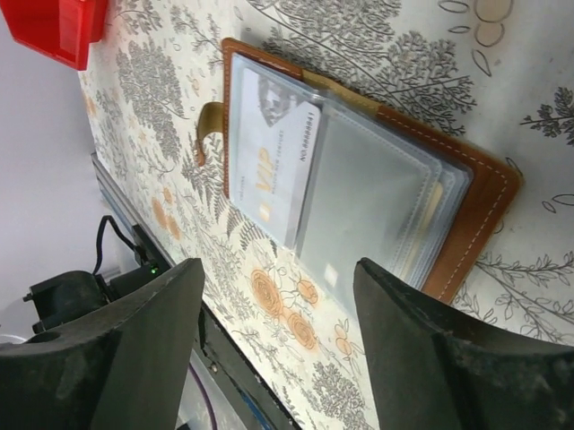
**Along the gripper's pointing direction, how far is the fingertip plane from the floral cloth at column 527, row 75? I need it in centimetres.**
about 1.9 cm

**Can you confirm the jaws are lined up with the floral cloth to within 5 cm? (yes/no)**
no

